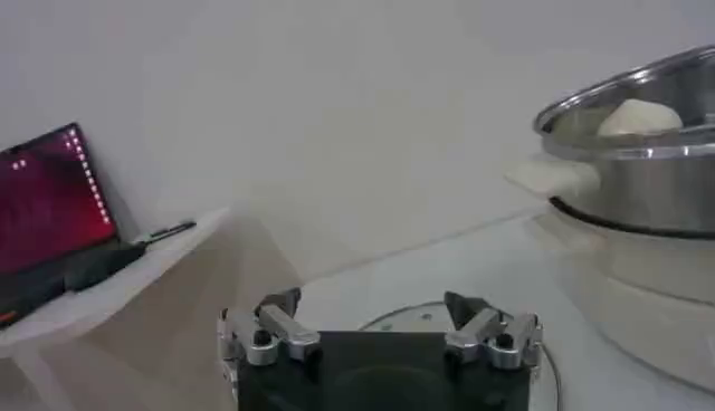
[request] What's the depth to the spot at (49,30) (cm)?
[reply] 67.6 centimetres
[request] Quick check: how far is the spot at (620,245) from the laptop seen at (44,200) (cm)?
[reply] 95.8 centimetres
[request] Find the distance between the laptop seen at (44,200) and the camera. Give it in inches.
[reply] 29.3 inches
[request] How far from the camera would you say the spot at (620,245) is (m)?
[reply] 0.285 metres
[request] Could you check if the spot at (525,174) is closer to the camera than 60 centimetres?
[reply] yes
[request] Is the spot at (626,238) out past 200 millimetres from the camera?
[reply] yes
